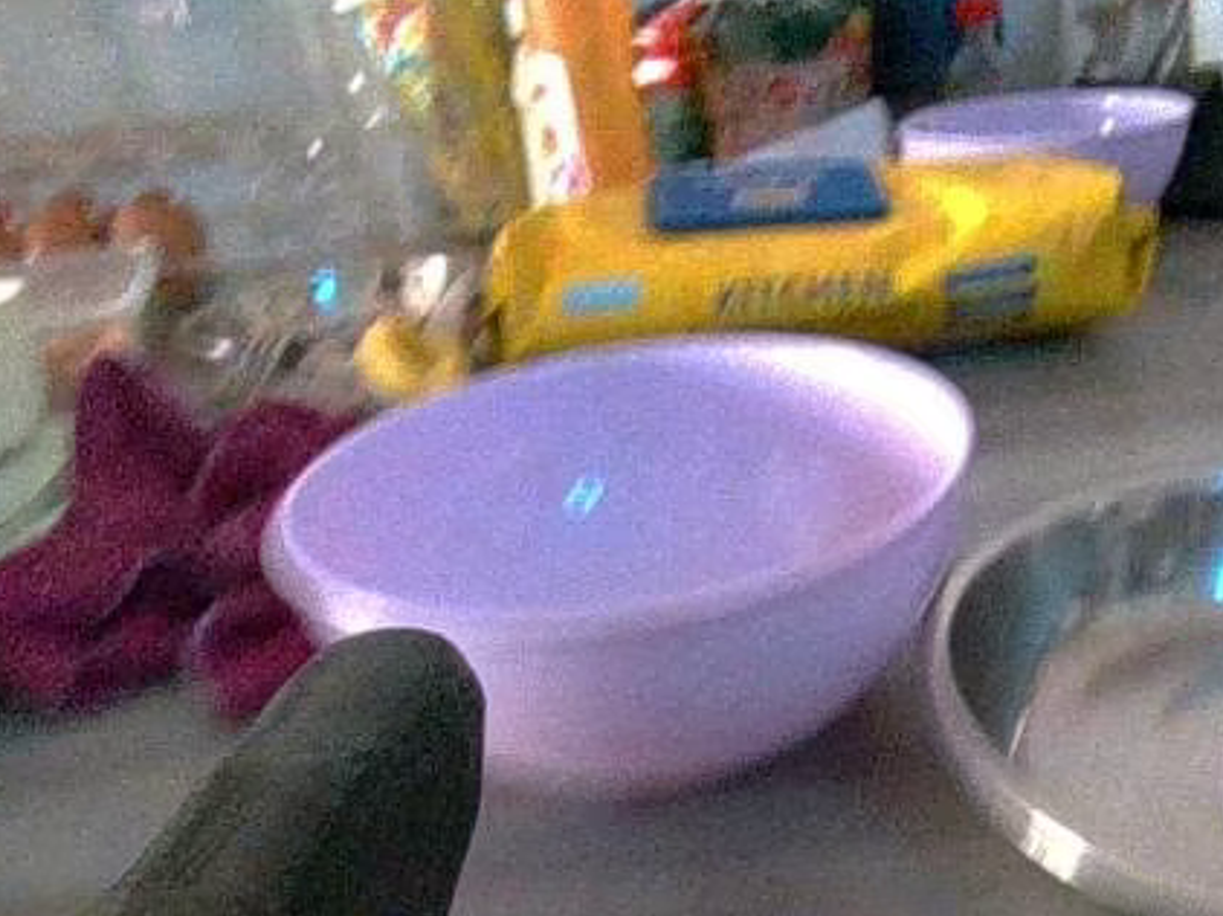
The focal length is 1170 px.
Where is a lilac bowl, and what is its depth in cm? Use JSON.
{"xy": [621, 540], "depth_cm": 28.4}
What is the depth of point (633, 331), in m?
0.41
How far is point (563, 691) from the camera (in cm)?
19.2
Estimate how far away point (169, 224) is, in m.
0.63
